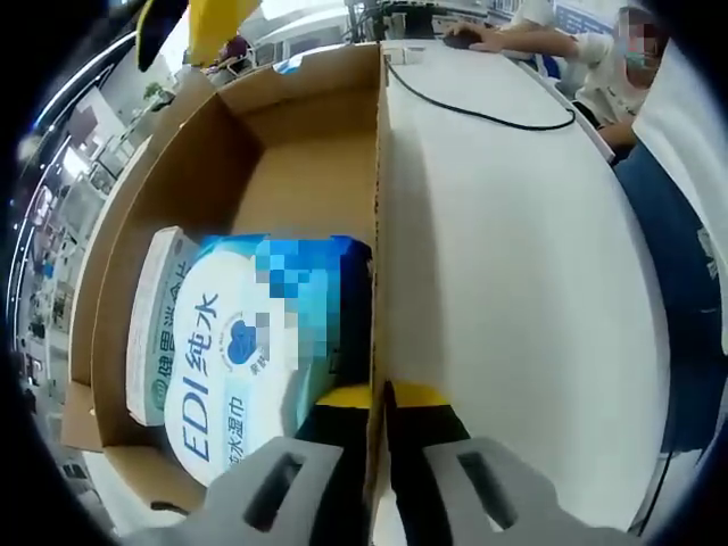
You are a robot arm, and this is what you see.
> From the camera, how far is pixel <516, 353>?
11.9 centimetres, roughly.
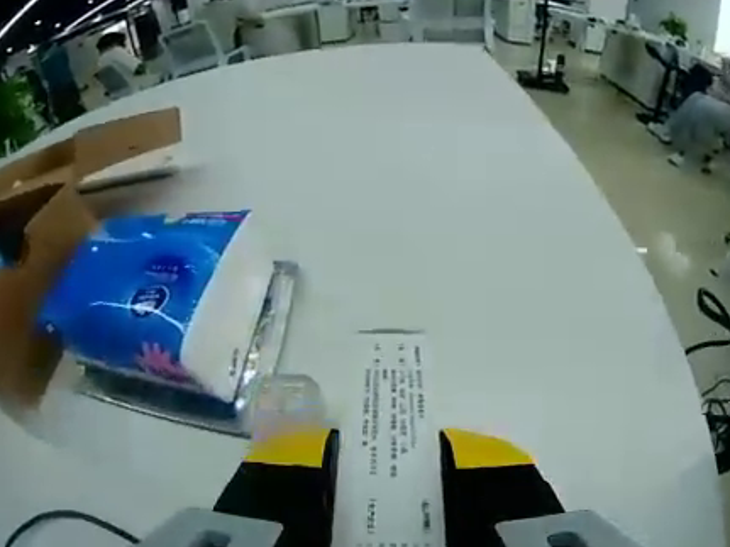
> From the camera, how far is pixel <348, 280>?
22.8 centimetres, roughly.
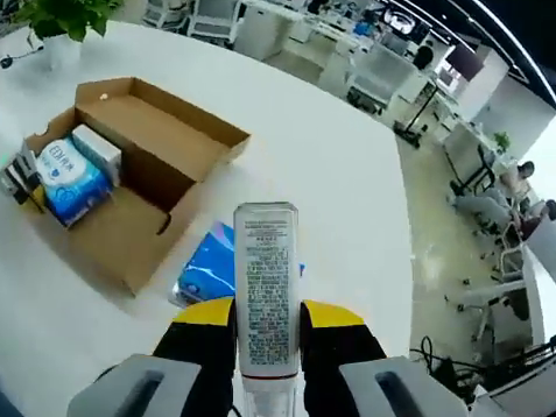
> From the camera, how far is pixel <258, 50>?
270.6 centimetres, roughly.
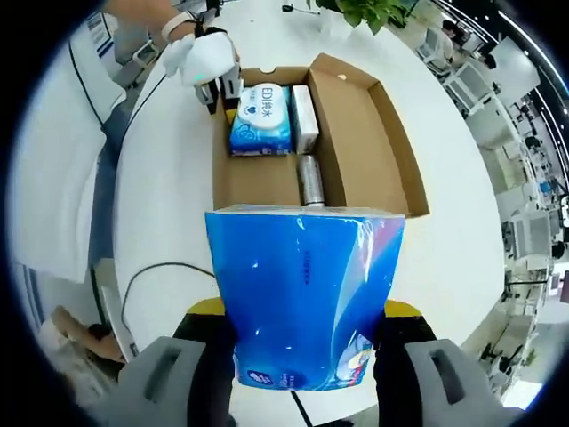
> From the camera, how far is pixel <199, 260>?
26.1 centimetres, roughly.
